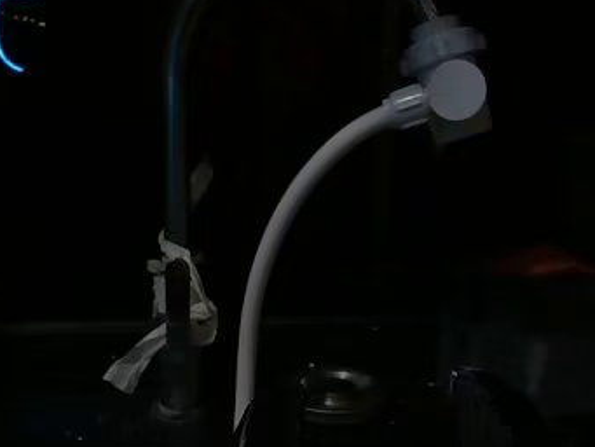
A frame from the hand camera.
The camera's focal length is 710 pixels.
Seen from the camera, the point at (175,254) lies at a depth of 42.2 centimetres.
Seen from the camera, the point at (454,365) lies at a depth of 46.9 centimetres.
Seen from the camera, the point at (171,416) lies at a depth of 44.3 centimetres.
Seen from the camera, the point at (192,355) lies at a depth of 39.9 centimetres.
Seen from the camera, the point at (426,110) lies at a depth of 33.1 centimetres.
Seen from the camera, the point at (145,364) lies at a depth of 40.4 centimetres.
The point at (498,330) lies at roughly 44.1 centimetres from the camera.
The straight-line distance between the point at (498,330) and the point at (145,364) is 22.0 centimetres.
